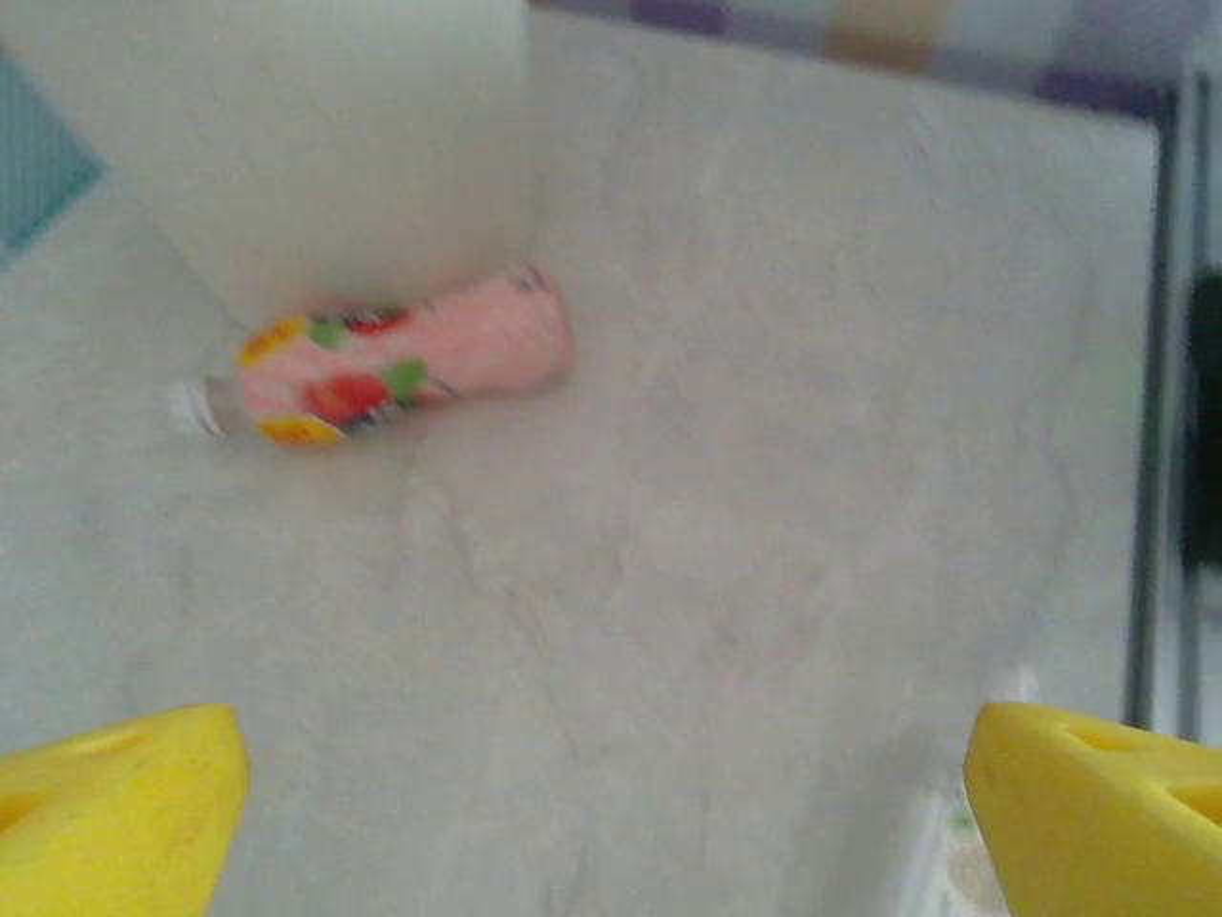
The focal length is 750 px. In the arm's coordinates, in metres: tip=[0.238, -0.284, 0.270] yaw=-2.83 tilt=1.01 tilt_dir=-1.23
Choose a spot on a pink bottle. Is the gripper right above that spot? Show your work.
Pink bottle: pixel (411, 363)
Going straight down, the gripper lands at: (636, 866)
Gap right in the picture ~ -0.106 m
Gap up in the picture ~ 0.224 m
Picture right, in the arm's axes = (cos(yaw), sin(yaw)) = (cos(-2.83), sin(-2.83)) = (-0.952, -0.307)
Picture up, in the arm's axes = (-sin(yaw), cos(yaw)) = (0.307, -0.952)
Move = gap right * picture right + gap up * picture up = -0.106 * (-0.952, -0.307) + 0.224 * (0.307, -0.952) = (0.170, -0.181) m
Goal = tip + move = (0.238, -0.284) + (0.170, -0.181) = (0.408, -0.465) m
Length of the move = sqrt(0.170**2 + (-0.181)**2) = 0.248 m
Lined up (within 0.02 m)? 0.248 >= 0.02, so no
